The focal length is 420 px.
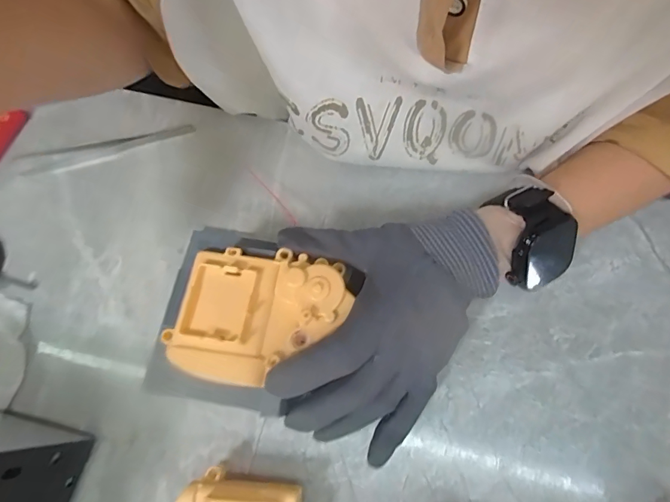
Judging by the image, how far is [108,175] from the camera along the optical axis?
338mm

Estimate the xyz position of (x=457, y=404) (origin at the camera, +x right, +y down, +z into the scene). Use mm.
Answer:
(78, 97, 259)

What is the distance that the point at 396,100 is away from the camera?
10.87 inches

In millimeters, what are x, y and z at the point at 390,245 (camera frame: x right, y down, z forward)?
(32, -3, 240)

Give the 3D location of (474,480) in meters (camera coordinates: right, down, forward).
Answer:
(0.084, 0.138, 0.245)

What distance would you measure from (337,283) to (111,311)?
17.1 centimetres

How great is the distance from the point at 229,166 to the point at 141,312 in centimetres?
12.3

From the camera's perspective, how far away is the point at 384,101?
277 millimetres

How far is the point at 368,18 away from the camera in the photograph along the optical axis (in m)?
0.217

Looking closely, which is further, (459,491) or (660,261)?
(660,261)

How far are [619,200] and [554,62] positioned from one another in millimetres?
101

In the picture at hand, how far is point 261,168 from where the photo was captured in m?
0.329

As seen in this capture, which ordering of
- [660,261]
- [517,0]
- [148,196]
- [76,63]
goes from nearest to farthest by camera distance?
[517,0], [76,63], [660,261], [148,196]

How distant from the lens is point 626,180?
24.0 cm

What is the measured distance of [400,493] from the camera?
0.810 ft

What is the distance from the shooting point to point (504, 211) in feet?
0.799

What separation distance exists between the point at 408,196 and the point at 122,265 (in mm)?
210

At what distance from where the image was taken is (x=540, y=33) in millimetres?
196

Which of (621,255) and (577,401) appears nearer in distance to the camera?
(577,401)

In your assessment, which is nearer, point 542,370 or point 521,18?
point 521,18

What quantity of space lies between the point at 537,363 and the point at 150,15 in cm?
32.4

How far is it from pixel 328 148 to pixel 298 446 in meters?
0.196

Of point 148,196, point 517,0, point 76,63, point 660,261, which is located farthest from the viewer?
point 148,196
